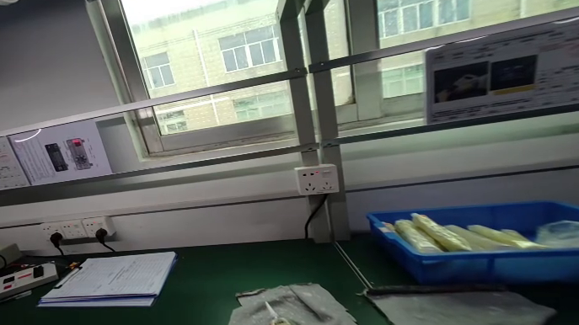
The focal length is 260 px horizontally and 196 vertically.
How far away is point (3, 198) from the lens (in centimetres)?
62.5

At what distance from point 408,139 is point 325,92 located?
32.3cm

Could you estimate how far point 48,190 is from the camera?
2.056 feet

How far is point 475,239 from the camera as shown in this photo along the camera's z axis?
2.160 feet

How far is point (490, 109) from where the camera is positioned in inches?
28.59

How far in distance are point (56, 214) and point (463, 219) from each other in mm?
1163

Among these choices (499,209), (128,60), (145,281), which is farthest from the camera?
(499,209)

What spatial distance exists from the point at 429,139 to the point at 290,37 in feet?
1.644

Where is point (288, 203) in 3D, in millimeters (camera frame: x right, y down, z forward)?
(-4, 167, 848)

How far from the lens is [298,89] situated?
0.665 metres

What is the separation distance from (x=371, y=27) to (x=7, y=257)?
4.767 ft

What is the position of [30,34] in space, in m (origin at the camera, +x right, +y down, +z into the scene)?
(-0.691, -0.481, 0.586)

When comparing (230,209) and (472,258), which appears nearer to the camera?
(472,258)

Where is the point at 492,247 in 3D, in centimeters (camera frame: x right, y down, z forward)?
(34.8, 21.2, 61.5)

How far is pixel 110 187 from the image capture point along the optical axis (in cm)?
68.2

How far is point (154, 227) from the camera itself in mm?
767

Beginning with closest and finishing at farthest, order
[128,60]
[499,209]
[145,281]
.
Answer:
[145,281]
[128,60]
[499,209]

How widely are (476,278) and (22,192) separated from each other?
115.5 centimetres

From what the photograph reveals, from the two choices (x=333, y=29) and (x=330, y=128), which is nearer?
(x=330, y=128)

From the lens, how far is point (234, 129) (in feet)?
2.688

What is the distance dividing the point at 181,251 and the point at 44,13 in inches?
39.01

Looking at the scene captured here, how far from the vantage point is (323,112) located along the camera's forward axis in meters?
0.693

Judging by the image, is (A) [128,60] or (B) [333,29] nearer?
(A) [128,60]
